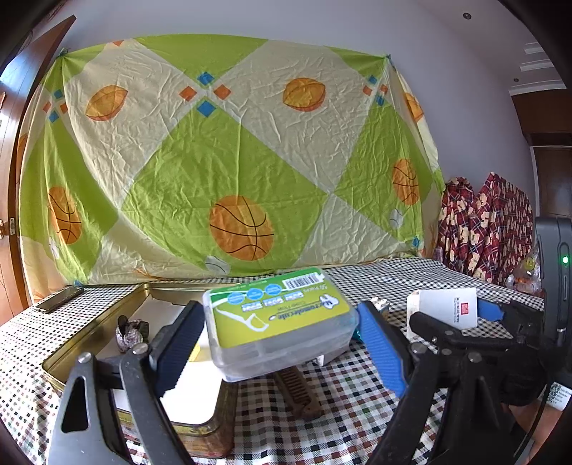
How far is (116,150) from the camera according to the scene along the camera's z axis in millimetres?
395

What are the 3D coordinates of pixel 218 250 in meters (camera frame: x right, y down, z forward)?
(-0.147, 0.015, 0.516)

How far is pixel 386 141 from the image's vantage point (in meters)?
0.60

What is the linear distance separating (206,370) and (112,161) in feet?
1.71

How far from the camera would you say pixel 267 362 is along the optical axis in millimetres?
94

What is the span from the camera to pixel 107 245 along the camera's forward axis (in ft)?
1.44

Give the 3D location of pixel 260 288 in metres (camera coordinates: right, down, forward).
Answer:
(-0.011, 0.024, 0.118)

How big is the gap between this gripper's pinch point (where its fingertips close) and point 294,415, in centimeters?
11.5

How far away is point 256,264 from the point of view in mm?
549

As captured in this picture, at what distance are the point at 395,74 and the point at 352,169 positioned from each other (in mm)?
534

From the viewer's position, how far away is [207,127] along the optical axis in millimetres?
458

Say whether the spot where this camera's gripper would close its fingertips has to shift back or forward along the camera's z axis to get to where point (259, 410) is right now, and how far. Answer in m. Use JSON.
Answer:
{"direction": "forward", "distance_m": 0.025}

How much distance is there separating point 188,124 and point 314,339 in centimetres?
54.0

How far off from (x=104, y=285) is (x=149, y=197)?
0.28 m

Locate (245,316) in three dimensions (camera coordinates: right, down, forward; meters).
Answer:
(-0.017, 0.036, 0.104)

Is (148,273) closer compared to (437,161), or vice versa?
(148,273)

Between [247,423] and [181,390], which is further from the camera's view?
[181,390]

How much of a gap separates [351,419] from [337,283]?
0.37m

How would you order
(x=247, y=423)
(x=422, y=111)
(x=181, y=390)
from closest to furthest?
(x=247, y=423)
(x=181, y=390)
(x=422, y=111)

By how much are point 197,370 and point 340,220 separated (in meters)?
0.51

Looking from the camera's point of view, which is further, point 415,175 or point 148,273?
point 415,175

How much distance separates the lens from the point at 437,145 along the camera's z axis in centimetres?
64.1

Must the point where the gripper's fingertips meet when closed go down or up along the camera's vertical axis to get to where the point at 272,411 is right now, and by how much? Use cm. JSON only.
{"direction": "down", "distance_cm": 11.5}

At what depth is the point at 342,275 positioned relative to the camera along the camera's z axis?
54.6 centimetres

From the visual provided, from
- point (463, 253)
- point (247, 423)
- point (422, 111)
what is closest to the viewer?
point (247, 423)

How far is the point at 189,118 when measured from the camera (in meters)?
0.44

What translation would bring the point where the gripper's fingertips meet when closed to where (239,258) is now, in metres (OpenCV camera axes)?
(-0.099, -0.001, 0.402)
